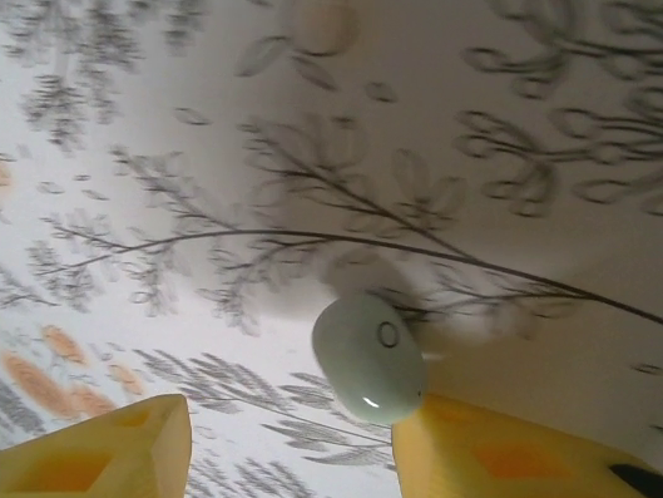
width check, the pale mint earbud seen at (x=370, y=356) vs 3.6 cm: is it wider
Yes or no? No.
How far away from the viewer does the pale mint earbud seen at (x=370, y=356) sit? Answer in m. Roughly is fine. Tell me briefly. The pale mint earbud seen at (x=370, y=356) appears at a camera distance of 0.08 m.
